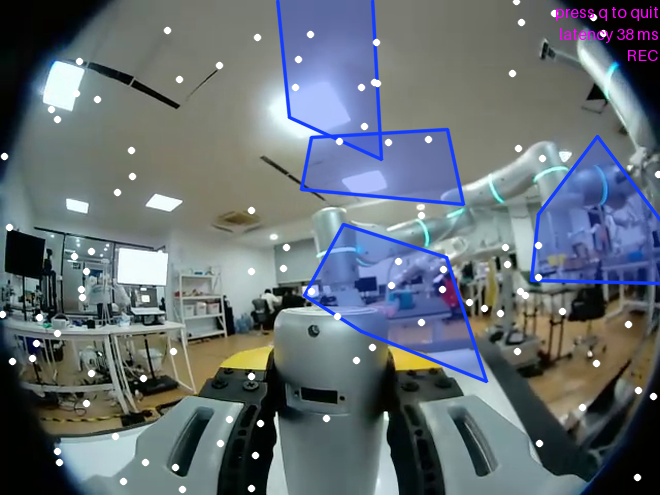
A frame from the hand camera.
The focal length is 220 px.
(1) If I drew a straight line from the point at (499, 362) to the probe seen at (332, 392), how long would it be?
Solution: 0.59 m.
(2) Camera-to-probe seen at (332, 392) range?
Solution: 0.07 m.
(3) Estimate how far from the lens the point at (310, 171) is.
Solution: 2.94 m.
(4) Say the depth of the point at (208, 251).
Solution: 4.70 m.
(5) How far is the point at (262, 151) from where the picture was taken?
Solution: 2.31 m.
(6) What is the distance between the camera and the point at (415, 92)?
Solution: 1.55 m.
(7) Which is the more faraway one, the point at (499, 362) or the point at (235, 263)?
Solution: The point at (235, 263).
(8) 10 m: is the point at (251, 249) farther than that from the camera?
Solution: No.
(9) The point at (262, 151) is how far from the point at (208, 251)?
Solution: 3.45 m.
